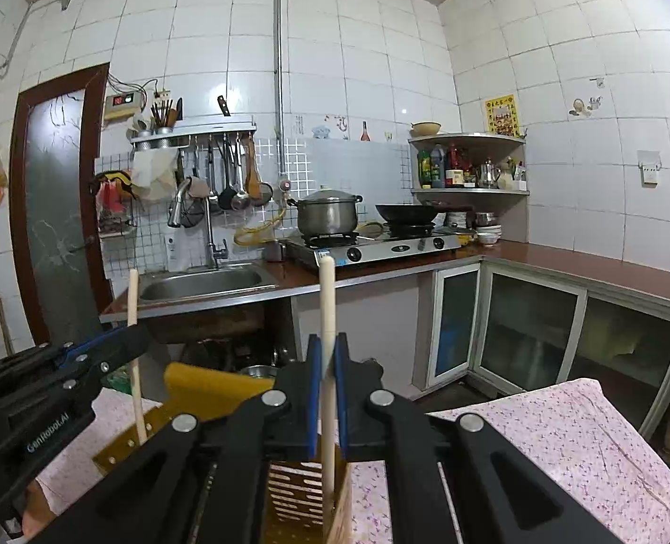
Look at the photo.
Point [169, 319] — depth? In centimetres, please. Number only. 82.8
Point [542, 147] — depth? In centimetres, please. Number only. 126.8
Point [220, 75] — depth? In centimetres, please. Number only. 113.4
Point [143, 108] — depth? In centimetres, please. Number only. 99.0
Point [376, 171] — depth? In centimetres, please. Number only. 159.9
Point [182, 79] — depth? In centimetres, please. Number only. 105.8
